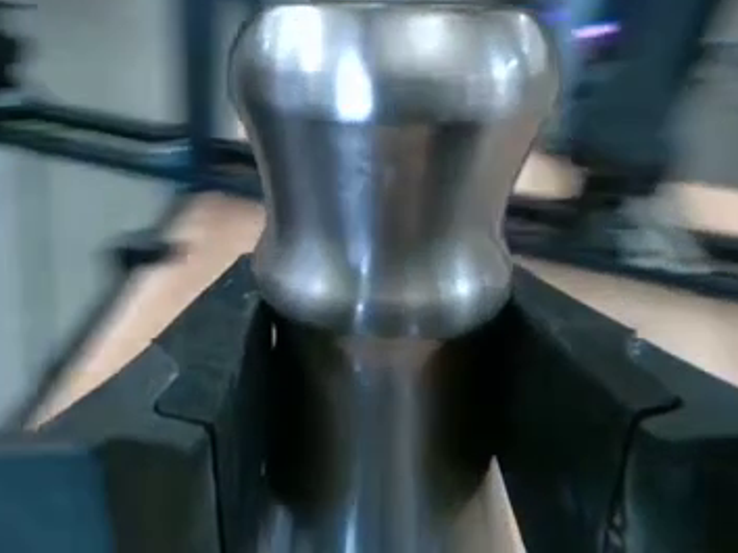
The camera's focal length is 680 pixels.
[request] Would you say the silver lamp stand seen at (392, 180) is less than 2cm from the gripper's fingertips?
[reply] Nope
